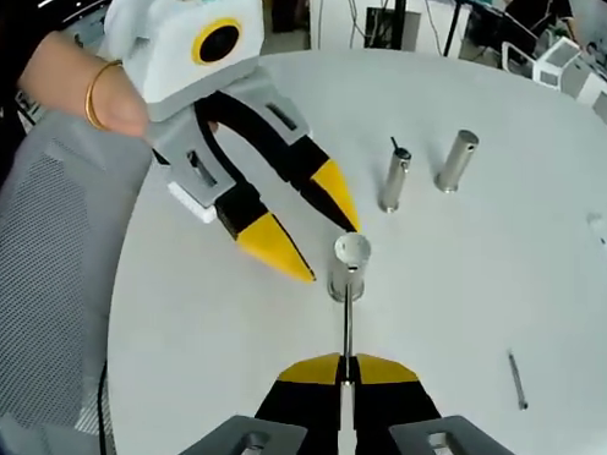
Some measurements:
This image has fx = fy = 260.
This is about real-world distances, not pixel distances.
How far apart, point to point, are the spot at (482, 98) and the spot at (393, 182)?
=> Around 12.9 inches
Which is nearest the camera out of the spot at (335, 246) and the spot at (393, 182)?
=> The spot at (335, 246)
What's the depth of the spot at (174, 335) in this frame?
=> Around 6.9 inches
Estimate how far from the lens the spot at (446, 64) is.
=> Around 15.5 inches
I'm trying to figure out if the spot at (209, 97) or the spot at (372, 339) is closer to the camera. Which?
=> The spot at (209, 97)
What is the true 3D distance from the spot at (446, 64) to the spot at (335, 246)?
=> Around 20.1 inches
How far does the camera sit from the spot at (482, 98)?
=> Around 12.7 inches
